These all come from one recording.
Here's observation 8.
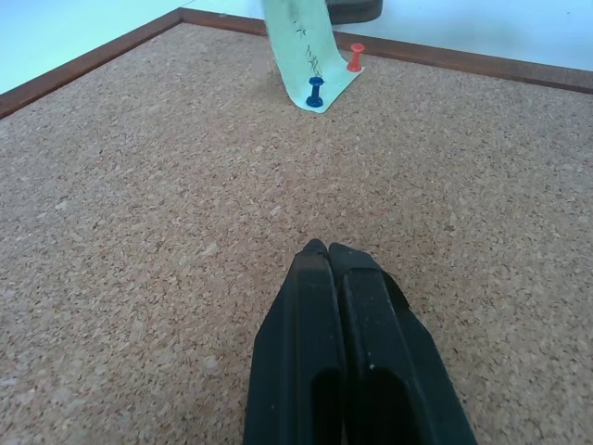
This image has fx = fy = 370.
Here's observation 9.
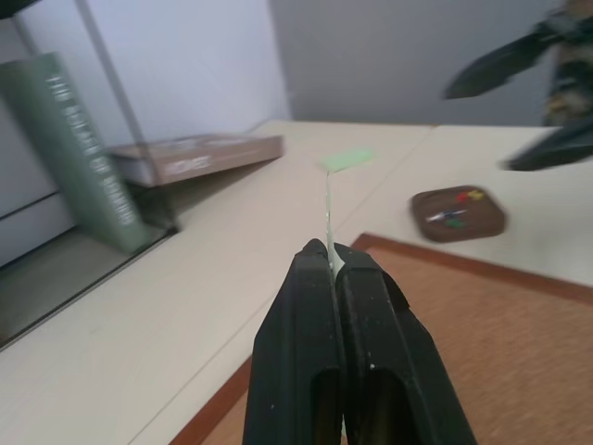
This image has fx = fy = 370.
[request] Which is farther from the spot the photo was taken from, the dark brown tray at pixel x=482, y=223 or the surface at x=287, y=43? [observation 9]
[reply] the surface at x=287, y=43
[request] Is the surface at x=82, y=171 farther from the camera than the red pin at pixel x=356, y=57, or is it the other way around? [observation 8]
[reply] the red pin at pixel x=356, y=57
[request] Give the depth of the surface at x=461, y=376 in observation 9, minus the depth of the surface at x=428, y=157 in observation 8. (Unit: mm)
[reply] 103 millimeters
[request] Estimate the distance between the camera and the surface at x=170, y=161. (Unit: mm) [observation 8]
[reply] 144 millimeters
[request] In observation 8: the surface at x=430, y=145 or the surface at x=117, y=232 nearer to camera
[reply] the surface at x=117, y=232
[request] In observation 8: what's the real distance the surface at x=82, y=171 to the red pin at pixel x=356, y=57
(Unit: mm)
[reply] 139 millimeters
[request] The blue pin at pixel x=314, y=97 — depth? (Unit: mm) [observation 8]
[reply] 165 millimeters
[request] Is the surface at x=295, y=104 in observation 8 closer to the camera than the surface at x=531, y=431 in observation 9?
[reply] yes
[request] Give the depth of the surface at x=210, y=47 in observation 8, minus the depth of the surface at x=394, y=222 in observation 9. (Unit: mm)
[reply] -216 millimeters
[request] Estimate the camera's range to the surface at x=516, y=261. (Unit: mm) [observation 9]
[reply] 335 millimeters
